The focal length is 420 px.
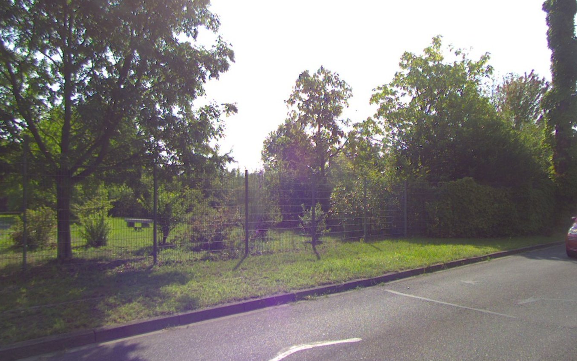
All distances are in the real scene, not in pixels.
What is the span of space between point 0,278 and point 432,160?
16347mm

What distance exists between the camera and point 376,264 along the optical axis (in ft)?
28.9

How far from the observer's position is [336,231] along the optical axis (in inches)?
715

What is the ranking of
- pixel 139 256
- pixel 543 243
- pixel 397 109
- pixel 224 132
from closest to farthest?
1. pixel 139 256
2. pixel 224 132
3. pixel 543 243
4. pixel 397 109

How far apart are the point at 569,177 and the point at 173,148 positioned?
17440mm

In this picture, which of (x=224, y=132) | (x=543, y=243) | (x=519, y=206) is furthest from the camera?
(x=519, y=206)

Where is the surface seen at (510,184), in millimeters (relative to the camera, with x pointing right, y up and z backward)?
(8601, -168, -17289)

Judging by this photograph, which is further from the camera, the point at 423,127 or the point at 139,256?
the point at 423,127

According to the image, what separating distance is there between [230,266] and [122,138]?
425 centimetres

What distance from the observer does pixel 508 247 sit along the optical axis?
12.6 m

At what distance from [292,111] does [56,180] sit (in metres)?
21.6

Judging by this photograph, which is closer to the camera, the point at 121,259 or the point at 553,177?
the point at 121,259

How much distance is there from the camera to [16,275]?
7681mm

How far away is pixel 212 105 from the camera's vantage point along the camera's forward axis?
379 inches

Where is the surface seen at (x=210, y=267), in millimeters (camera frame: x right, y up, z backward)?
(-1614, -1713, -8570)

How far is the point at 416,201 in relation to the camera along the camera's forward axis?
16.4 meters

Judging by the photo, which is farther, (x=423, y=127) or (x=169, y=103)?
(x=423, y=127)

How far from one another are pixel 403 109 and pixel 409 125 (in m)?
2.44

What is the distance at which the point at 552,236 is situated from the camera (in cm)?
1630

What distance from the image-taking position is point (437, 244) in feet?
42.6

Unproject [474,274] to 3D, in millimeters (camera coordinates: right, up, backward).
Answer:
(3625, -1780, -8551)

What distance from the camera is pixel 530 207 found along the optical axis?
1715cm

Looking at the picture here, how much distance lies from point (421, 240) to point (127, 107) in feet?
33.7
